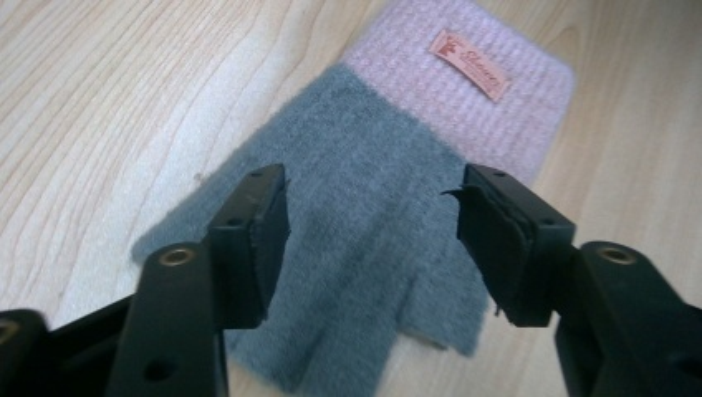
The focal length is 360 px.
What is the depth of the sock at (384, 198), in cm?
14.3
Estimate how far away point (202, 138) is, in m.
0.15
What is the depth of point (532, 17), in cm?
18.5
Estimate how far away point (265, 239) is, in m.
0.08
